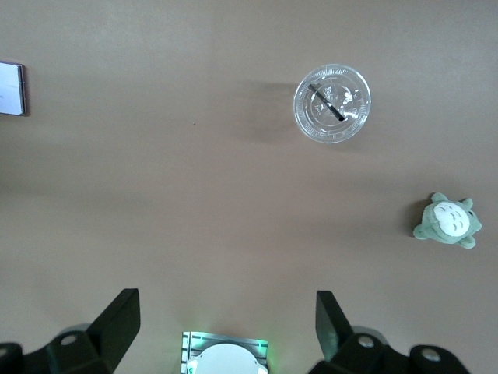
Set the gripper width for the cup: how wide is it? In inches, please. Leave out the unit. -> 3.9
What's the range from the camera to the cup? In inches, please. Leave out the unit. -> 15.2
